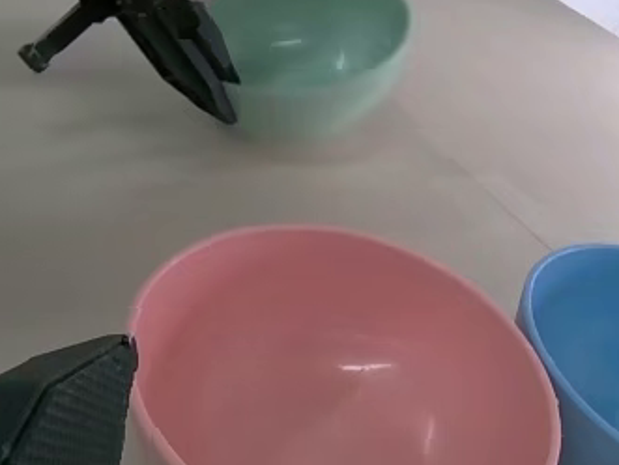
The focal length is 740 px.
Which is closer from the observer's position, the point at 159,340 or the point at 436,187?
the point at 159,340

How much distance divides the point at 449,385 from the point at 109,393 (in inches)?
7.57

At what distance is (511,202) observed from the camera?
16.81 inches

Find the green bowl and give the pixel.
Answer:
(320, 28)

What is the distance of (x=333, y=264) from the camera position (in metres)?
0.272

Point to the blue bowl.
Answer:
(603,335)

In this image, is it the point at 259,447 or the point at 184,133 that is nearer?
the point at 259,447

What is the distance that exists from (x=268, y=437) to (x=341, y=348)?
1.93 inches

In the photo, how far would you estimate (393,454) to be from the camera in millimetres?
249

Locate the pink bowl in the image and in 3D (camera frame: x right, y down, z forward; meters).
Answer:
(341, 391), at (0.012, 0.058, 0.267)

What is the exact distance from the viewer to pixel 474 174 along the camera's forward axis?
0.442 meters

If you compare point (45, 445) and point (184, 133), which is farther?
point (184, 133)

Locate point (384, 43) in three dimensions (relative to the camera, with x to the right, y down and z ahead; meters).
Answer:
(0.043, -0.108, 0.431)

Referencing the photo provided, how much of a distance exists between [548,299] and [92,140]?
219mm

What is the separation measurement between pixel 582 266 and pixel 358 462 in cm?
12.6

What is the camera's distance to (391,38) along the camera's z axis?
0.424 m

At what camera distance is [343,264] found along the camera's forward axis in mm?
272

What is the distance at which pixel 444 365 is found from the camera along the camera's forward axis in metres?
0.267

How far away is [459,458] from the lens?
0.244m

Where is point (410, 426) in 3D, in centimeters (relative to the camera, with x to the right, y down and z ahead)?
(3.6, 6.9, 25.8)
